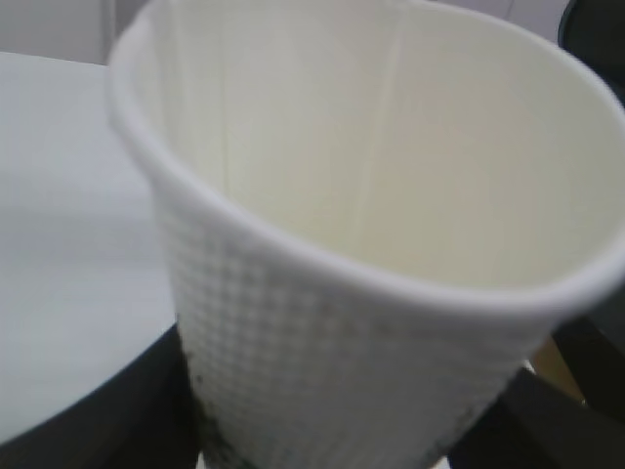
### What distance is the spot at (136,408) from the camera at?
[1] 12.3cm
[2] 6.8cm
2

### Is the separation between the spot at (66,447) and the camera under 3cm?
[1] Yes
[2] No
2

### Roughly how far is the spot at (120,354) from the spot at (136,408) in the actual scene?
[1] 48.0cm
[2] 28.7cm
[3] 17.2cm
3

